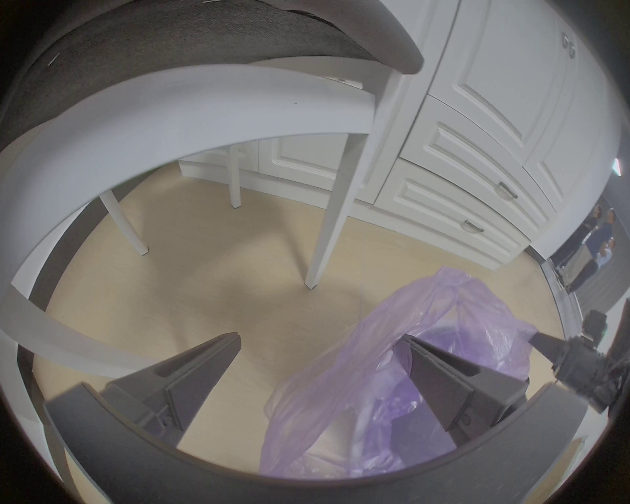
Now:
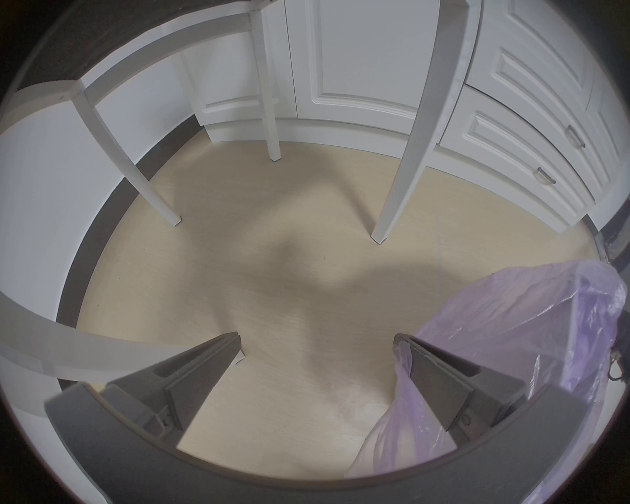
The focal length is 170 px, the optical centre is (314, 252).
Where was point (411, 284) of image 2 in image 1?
[334, 322]
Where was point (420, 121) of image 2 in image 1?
[328, 215]
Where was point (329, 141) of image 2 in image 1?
[284, 194]
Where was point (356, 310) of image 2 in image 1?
[287, 341]
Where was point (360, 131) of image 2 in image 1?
[309, 190]
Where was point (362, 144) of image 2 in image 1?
[310, 200]
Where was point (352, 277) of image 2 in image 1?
[286, 315]
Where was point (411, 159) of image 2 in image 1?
[323, 237]
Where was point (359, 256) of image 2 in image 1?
[293, 298]
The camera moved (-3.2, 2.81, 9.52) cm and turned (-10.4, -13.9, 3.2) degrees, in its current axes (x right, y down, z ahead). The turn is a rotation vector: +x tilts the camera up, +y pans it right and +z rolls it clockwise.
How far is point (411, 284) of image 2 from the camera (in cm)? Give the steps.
Same point in image 1: (334, 322)
Lens distortion: too large to triangulate
Depth by eye ≈ 27.9 cm
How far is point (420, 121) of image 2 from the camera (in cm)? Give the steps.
Same point in image 1: (328, 215)
Lens distortion: too large to triangulate
Depth by eye ≈ 12.2 cm
